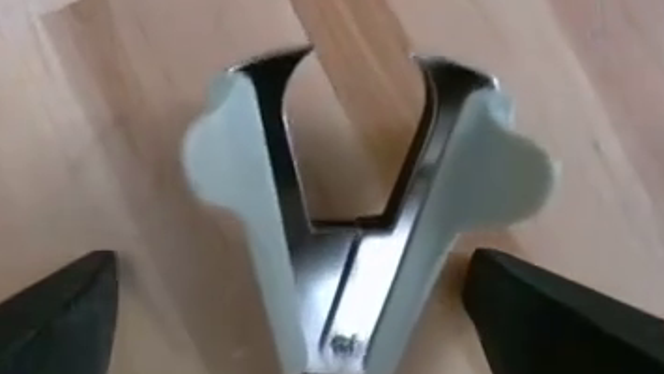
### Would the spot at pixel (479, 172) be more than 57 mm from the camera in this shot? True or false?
true

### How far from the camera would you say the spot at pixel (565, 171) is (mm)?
120 mm

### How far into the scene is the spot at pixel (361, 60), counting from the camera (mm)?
115 mm

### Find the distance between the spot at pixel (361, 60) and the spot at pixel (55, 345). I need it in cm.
7.3 cm

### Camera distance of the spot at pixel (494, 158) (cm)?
9.9 cm

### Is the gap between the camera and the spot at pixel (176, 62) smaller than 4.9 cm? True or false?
false

